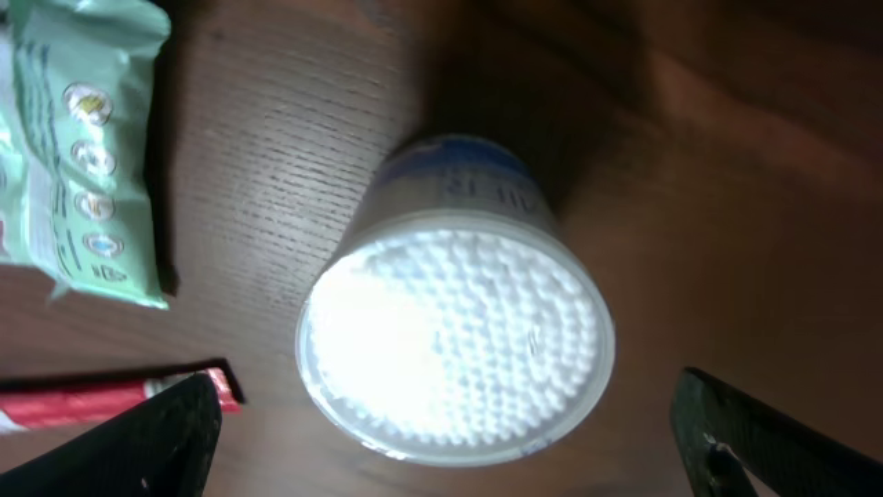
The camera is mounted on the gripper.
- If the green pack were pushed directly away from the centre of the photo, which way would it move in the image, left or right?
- Left.
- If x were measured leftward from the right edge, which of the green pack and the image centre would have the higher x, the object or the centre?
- The object.
